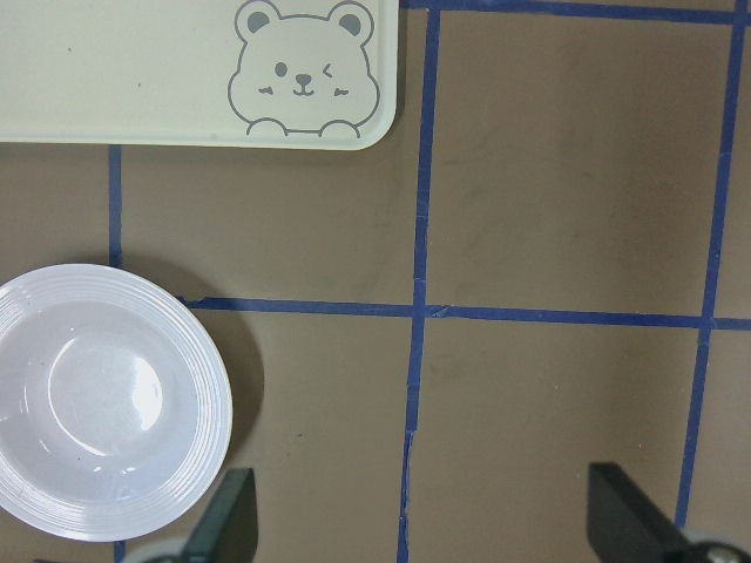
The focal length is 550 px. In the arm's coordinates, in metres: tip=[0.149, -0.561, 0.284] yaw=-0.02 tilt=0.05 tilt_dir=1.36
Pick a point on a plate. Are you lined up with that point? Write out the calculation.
Plate: pixel (115, 399)
Going straight down, the gripper lands at: (390, 330)
Error right in the image: about -0.226 m
Error up in the image: about -0.052 m
Image right, in the arm's axes = (cos(yaw), sin(yaw)) = (cos(-0.02), sin(-0.02)) = (1.000, -0.020)
Image up, in the arm's axes = (-sin(yaw), cos(yaw)) = (0.020, 1.000)
Move = error right * image right + error up * image up = -0.226 * (1.000, -0.020) + (-0.052) * (0.020, 1.000) = (-0.227, -0.047) m
New position = tip + move = (0.149, -0.561) + (-0.227, -0.047) = (-0.078, -0.608) m
Length of the move = sqrt((-0.227)^2 + (-0.047)^2) = 0.232 m
Lined up (within 0.02 m)? 0.232 >= 0.02, so no
